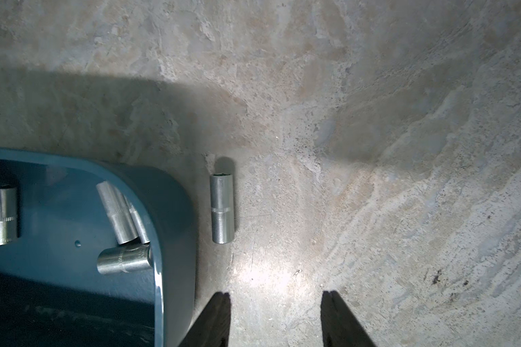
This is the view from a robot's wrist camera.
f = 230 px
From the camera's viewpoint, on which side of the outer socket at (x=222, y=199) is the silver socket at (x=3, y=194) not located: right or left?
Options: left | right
right
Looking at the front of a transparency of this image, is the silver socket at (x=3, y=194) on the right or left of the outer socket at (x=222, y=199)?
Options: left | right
left
